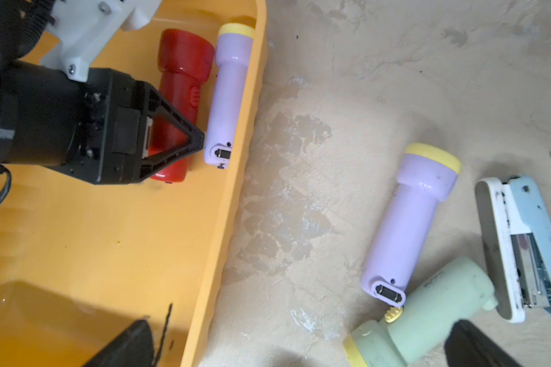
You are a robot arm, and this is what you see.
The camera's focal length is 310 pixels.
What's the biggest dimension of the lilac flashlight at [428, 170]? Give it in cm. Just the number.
11.8
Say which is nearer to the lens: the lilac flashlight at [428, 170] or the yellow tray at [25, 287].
lilac flashlight
